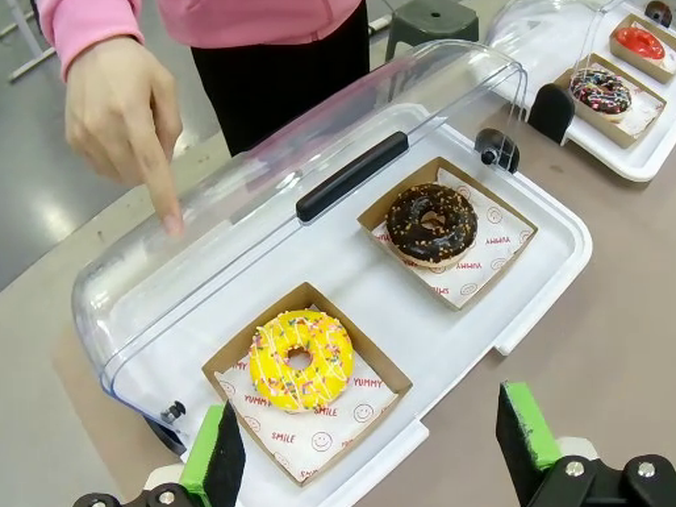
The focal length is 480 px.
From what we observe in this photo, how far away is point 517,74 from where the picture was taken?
39.5 centimetres

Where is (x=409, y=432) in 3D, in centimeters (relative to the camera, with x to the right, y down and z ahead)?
(6.0, 15.2, 38.3)

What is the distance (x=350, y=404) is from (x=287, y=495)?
0.330 ft

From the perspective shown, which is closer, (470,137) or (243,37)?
(470,137)

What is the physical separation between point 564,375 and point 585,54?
14.33 inches

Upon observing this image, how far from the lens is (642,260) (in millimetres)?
470

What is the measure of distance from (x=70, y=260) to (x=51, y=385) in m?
0.484

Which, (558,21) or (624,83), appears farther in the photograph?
(624,83)

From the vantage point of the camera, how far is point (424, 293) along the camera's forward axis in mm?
468

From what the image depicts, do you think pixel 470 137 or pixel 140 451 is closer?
pixel 140 451

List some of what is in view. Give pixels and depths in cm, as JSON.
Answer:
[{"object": "yellow donut", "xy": [301, 361], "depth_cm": 43.9}, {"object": "open display case", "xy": [558, 260], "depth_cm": 46.5}, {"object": "stool", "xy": [424, 24], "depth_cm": 155.7}]

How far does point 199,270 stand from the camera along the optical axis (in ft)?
0.942

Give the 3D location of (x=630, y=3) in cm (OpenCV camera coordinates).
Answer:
(57.3, -49.8, 72.3)

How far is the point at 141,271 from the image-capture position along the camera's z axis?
296mm

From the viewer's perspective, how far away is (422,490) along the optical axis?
37.7cm

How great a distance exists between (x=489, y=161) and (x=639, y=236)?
208 millimetres

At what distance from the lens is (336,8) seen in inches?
24.88

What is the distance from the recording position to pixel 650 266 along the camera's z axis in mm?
465
